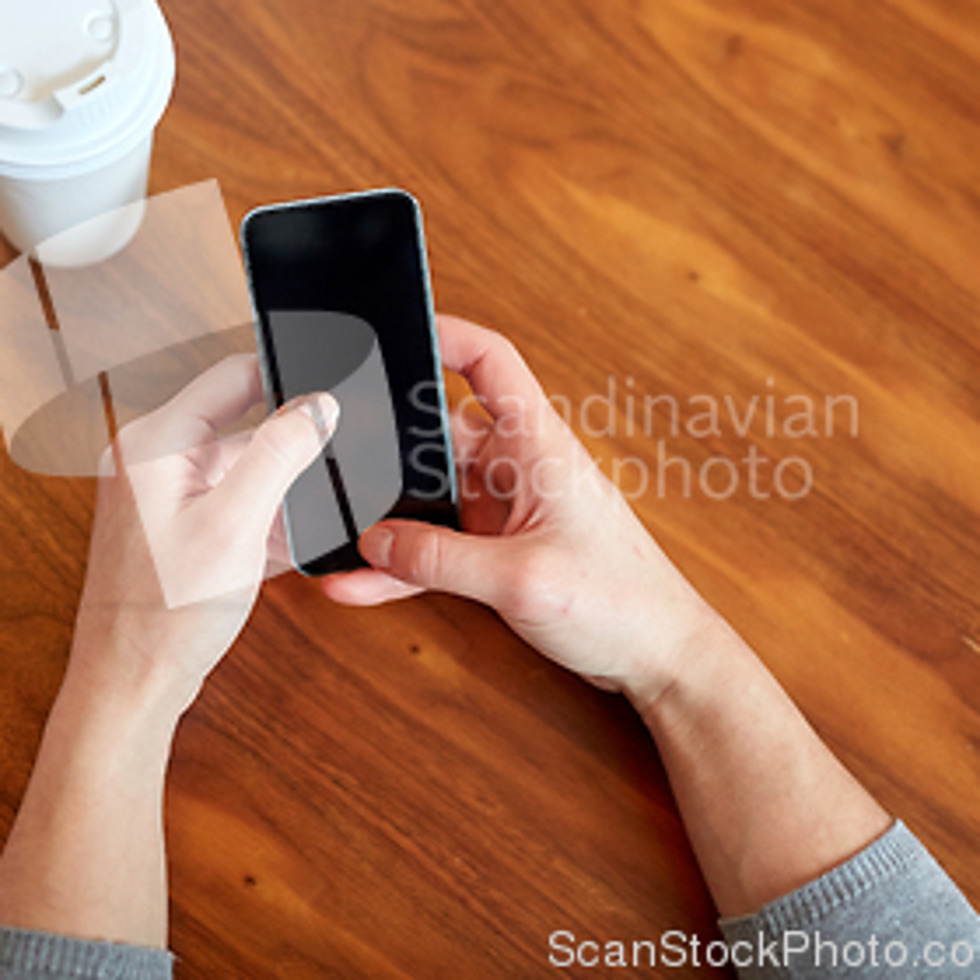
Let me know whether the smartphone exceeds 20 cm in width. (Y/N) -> N
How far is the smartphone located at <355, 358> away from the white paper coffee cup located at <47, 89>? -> About 14.8 cm
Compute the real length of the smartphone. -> About 13.9 cm
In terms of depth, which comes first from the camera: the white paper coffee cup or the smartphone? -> The white paper coffee cup
